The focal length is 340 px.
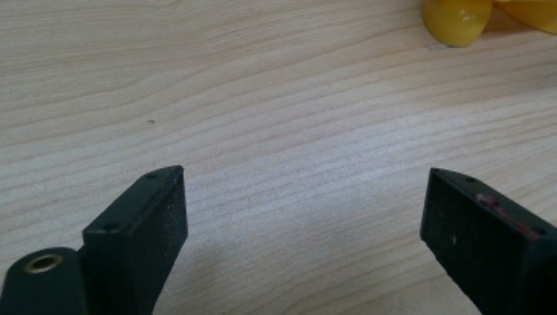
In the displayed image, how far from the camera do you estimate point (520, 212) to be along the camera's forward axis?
72mm

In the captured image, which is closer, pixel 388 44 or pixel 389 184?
pixel 389 184

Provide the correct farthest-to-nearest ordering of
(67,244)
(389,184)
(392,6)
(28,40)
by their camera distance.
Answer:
(392,6)
(28,40)
(389,184)
(67,244)

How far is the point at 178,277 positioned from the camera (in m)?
0.110

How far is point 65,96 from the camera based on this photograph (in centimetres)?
14.3

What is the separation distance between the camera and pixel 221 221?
0.121m

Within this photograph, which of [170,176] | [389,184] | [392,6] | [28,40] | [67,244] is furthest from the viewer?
[392,6]

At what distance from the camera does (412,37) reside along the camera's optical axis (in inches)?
7.09

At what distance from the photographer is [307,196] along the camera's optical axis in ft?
0.422

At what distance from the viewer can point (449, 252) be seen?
8.6 centimetres

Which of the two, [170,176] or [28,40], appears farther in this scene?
[28,40]

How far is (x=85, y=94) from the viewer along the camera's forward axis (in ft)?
0.475

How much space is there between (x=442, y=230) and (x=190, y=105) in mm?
108

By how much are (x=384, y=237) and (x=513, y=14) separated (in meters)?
0.158

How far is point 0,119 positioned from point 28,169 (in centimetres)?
2.9

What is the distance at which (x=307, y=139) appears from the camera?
0.142 metres

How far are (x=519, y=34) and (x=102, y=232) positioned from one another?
0.732ft

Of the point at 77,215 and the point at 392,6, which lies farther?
the point at 392,6

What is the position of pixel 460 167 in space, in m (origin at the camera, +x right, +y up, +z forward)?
(0.076, -0.004, 0.141)

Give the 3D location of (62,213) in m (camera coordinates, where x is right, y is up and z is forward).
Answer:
(-0.077, -0.020, 0.117)

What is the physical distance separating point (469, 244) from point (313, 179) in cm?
6.3

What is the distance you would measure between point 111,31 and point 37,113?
0.180 ft

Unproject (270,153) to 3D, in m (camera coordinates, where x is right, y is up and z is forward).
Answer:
(-0.003, 0.001, 0.137)
